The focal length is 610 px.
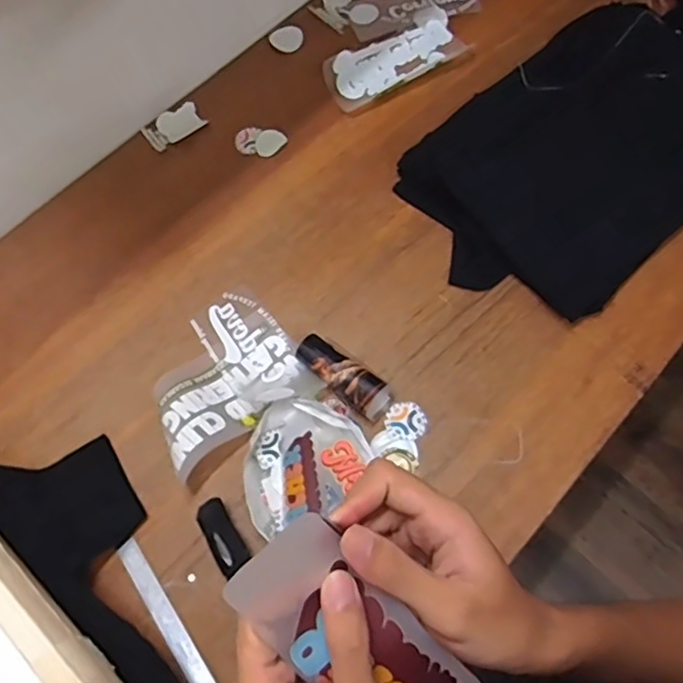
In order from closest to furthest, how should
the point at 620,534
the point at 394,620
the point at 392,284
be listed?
the point at 394,620 < the point at 392,284 < the point at 620,534

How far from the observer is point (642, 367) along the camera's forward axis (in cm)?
84.7

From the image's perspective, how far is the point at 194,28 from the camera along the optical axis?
105.2cm

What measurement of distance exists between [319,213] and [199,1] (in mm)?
443

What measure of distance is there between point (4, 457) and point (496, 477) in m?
0.67

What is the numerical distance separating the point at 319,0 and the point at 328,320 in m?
0.67

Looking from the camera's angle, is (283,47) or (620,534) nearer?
(283,47)

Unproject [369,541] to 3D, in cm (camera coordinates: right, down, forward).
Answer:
(1.3, 9.1, 27.9)

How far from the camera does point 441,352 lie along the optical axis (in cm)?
86.7

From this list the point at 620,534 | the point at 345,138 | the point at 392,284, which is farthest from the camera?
the point at 620,534

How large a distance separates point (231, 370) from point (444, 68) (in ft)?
2.10

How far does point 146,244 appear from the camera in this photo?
96.6 centimetres

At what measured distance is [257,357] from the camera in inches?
34.85

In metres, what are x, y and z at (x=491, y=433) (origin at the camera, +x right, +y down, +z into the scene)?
(0.202, 0.124, 0.822)

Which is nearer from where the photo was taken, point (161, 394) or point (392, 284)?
point (161, 394)

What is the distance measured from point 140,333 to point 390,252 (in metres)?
0.40

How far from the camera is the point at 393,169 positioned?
1.00 metres

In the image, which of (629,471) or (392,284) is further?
(629,471)

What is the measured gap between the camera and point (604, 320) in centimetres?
87.0

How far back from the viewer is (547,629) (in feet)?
1.01

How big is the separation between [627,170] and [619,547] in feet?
3.07

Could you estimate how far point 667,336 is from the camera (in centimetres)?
86.8

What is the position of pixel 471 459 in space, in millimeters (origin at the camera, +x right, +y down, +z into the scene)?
(173, 157, 812)
